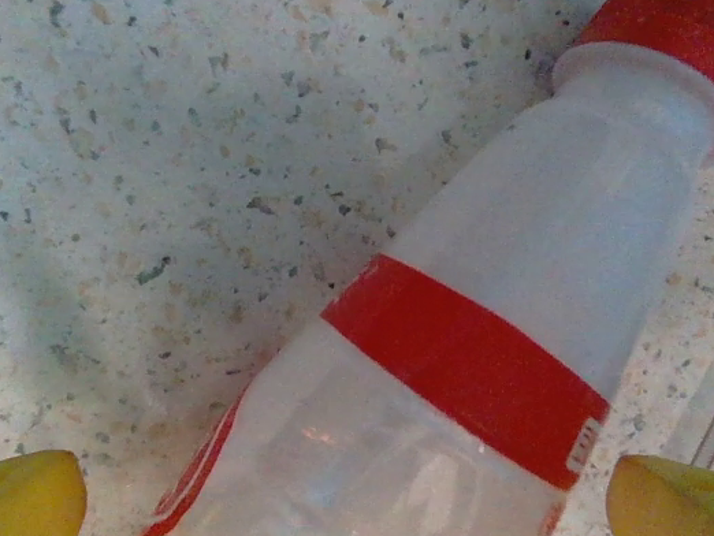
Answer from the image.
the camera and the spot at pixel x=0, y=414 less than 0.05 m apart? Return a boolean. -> false
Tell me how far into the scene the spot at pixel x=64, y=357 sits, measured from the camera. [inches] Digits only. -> 4
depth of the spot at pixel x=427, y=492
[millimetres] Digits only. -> 70
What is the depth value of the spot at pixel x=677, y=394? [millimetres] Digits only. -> 124
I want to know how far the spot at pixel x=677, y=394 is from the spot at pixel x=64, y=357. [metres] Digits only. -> 0.13
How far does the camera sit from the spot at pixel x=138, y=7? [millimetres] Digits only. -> 91
